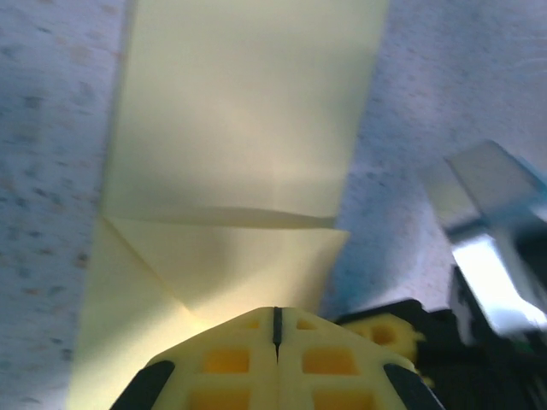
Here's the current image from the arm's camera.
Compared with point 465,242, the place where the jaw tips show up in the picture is lower.
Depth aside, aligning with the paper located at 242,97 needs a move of 12 mm left and 56 mm up.
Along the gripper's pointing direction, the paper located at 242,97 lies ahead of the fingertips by 39 mm.
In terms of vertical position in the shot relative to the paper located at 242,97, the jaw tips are further down.
